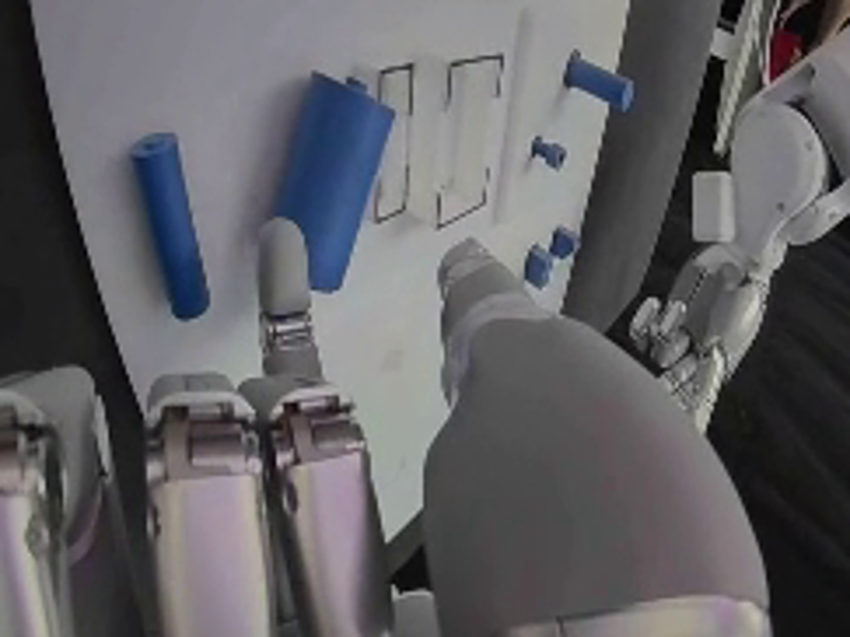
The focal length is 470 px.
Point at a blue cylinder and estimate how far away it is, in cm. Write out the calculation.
Location: (334, 162)
Opposite edges: (286, 170), (370, 196)
Size in pixels = √((370 - 286)² + (196 - 170)²) = 88 px
Real size ≈ 3.0 cm
Distance = focal length · real size / size in pixels = 470 · 3.0 / 88 = 16.0 cm
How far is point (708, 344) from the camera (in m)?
0.38
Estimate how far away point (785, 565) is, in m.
0.73
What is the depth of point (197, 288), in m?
0.15
